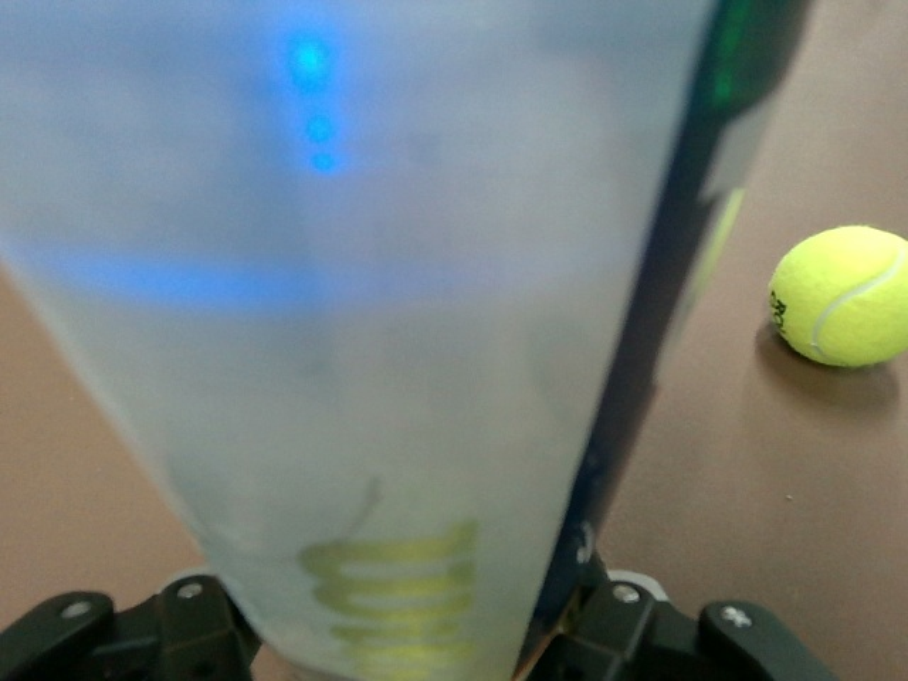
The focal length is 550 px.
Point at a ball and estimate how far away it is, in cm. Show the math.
Location: (840, 284)
Endpoints: (838, 227), (838, 365)
Size in pixels = 365 - 227 = 138 px
True size ≈ 6.7 cm
Depth = focal length × true size / size in pixels = 550 × 6.7 / 138 = 26.7 cm
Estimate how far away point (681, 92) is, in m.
0.10
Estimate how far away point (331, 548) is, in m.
0.07
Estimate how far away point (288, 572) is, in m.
0.07
